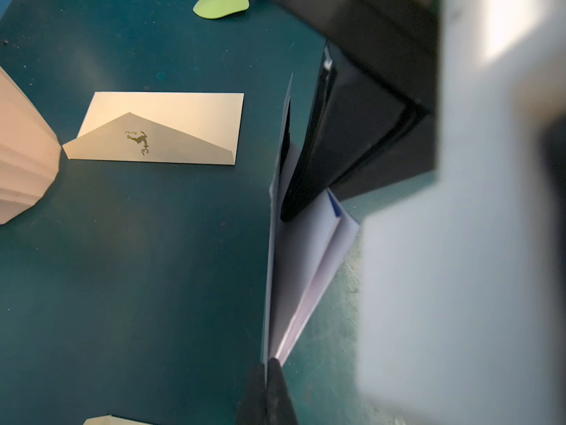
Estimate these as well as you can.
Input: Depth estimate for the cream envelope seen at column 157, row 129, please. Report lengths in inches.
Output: 10.4 inches
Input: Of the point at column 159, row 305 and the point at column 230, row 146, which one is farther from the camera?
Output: the point at column 230, row 146
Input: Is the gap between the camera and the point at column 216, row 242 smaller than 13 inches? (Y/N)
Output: Y
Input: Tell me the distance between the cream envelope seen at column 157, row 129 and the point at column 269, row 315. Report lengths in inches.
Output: 9.8 inches
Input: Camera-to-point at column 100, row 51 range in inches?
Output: 14.4 inches
